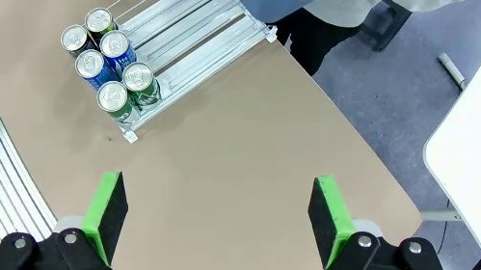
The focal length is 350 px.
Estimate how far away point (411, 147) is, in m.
1.608
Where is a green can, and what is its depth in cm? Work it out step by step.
Position in the image: (141, 82)
Edge pixels: (128, 91), (154, 77)
Span in the image = √((154 - 128)² + (91 - 77)²) = 30 px
Actual span ≈ 5.0 cm
Depth = focal length · actual span / span in the image = 350 · 5.0 / 30 = 58.3 cm
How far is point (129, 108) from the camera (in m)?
0.585
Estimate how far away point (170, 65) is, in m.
0.716
